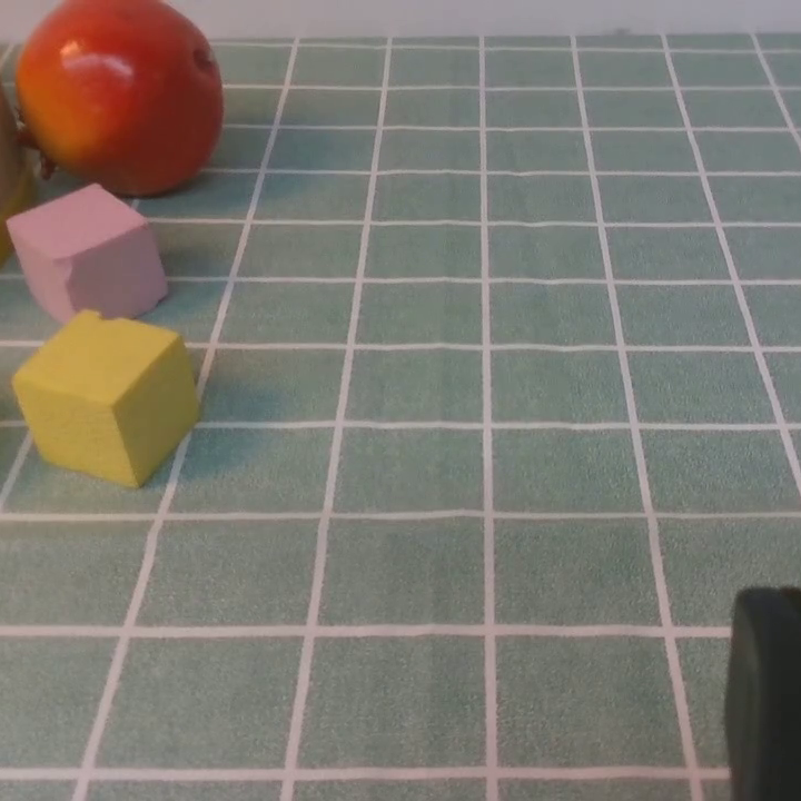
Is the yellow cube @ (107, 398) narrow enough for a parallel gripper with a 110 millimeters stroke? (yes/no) Yes
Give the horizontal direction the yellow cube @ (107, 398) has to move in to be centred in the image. Right
